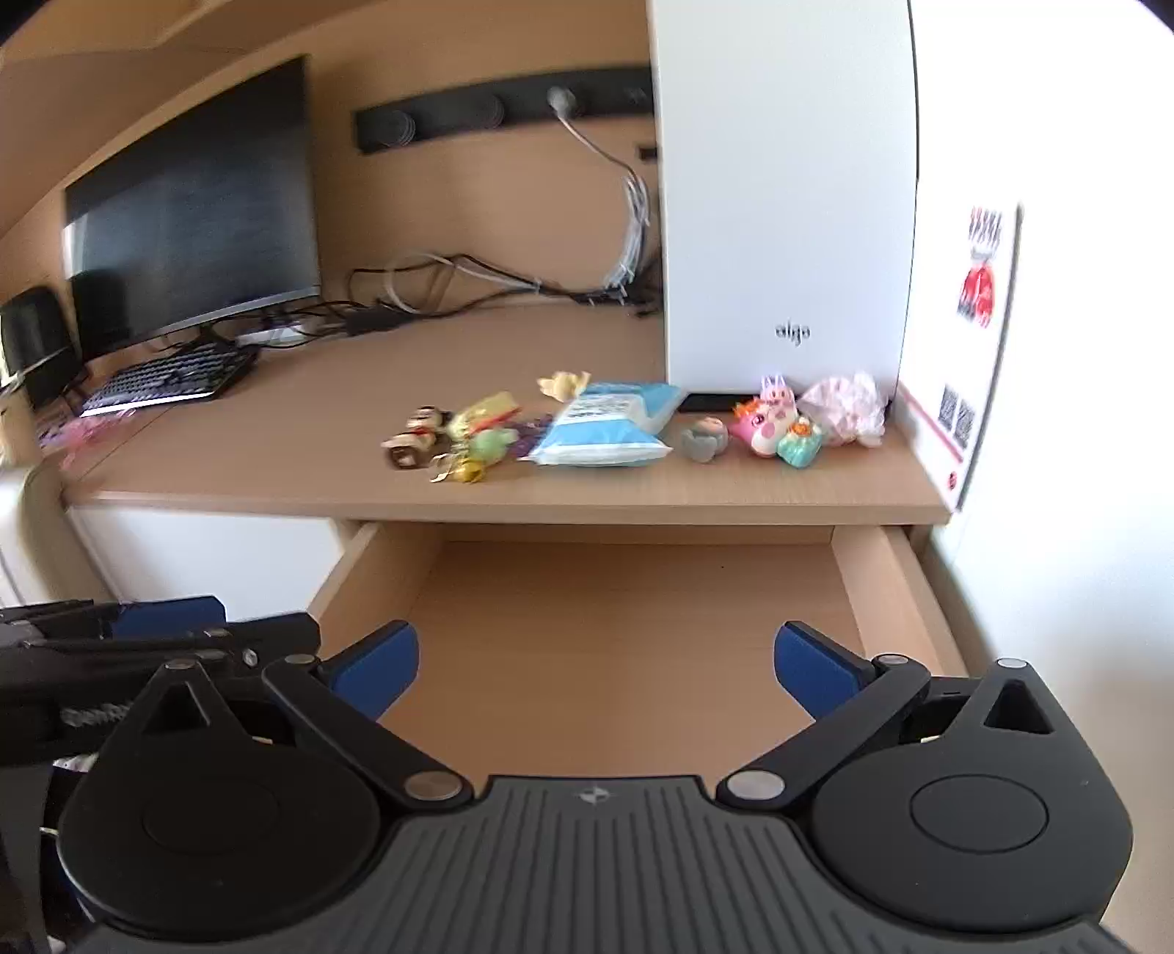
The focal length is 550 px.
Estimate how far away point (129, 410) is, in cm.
60.3
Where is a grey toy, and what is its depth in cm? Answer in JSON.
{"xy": [701, 437], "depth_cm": 37.4}
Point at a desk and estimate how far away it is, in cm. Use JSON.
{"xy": [293, 470], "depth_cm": 40.7}
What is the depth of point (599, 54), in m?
0.573
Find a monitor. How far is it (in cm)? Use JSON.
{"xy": [194, 205], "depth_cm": 58.9}
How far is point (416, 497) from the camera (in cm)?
37.1
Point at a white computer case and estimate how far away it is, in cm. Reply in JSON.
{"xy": [786, 191], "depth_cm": 32.8}
